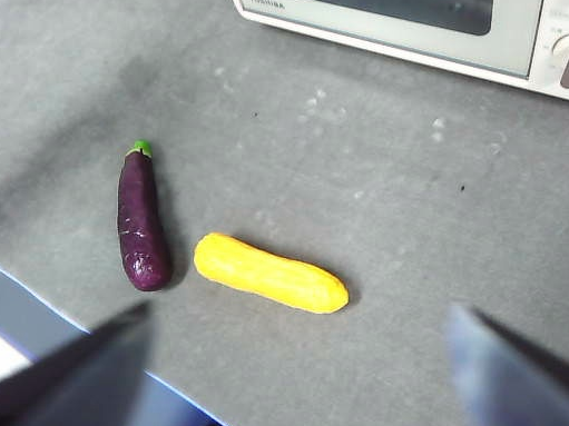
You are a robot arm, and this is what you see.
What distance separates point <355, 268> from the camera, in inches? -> 16.1
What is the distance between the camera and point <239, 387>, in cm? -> 39.4
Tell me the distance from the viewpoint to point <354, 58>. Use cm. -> 50.6
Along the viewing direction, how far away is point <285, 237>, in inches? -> 17.3
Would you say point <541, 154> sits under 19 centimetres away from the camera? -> No
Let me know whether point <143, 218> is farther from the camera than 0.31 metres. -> Yes
